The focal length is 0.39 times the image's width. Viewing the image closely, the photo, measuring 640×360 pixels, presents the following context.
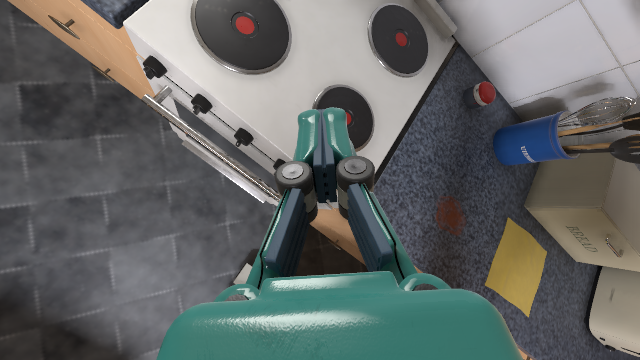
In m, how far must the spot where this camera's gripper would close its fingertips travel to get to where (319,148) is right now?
0.023

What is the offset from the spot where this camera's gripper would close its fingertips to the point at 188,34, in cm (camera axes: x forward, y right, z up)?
(35.0, -24.4, 24.9)

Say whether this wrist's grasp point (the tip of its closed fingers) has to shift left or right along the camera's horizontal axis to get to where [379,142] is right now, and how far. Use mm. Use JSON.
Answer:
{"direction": "right", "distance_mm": 141}

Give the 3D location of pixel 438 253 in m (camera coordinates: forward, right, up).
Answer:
(0.680, 0.306, -0.190)

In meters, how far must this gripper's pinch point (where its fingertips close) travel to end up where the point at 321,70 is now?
0.505

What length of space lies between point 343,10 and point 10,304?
1577mm

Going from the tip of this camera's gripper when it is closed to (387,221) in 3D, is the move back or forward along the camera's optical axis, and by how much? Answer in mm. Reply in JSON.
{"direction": "back", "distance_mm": 43}

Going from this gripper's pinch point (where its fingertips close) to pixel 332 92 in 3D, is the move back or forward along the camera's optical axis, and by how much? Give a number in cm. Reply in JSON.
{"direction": "forward", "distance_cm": 44.9}

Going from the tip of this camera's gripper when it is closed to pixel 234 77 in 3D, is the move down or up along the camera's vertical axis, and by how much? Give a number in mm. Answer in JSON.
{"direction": "up", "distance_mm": 180}

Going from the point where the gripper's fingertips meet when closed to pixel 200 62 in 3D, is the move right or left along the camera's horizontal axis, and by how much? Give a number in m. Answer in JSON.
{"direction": "left", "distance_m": 0.224}

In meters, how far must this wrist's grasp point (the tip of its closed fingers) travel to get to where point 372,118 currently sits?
0.516

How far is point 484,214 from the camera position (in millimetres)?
758

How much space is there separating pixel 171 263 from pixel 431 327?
1.430 meters

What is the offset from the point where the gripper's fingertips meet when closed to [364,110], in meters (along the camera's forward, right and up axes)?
(0.478, 0.101, 0.143)

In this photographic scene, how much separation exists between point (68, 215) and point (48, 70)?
618 mm

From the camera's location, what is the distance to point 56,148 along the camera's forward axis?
1104 mm

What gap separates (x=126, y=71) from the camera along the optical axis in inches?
32.94

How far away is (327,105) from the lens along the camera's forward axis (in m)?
0.577

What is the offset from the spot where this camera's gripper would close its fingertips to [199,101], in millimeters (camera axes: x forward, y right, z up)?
(383, -239, 136)

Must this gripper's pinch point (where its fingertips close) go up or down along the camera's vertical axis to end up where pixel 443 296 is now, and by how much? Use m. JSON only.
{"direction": "down", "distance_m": 0.043}
